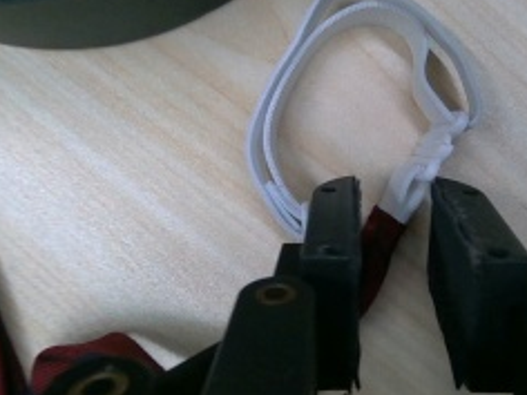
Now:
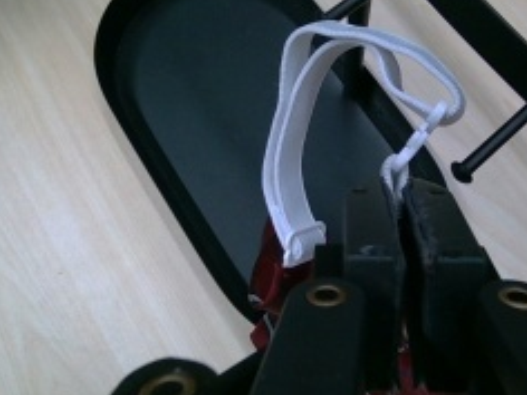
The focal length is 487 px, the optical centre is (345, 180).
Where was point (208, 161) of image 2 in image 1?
out of view
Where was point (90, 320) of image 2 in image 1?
out of view
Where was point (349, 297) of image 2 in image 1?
on the gripper
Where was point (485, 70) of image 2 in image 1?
out of view
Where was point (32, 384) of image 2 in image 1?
out of view
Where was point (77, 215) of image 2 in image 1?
out of view
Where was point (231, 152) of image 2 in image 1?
out of view
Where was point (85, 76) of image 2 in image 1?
out of view
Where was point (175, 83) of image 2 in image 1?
out of view
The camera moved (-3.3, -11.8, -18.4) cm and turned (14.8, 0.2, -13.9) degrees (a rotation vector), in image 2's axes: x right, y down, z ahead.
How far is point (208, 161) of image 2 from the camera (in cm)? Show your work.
In image 1: out of view, so can't triangulate
Estimated depth ≈ 33.5 cm
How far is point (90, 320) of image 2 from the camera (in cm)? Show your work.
In image 1: out of view, so can't triangulate
Estimated depth ≈ 30.5 cm
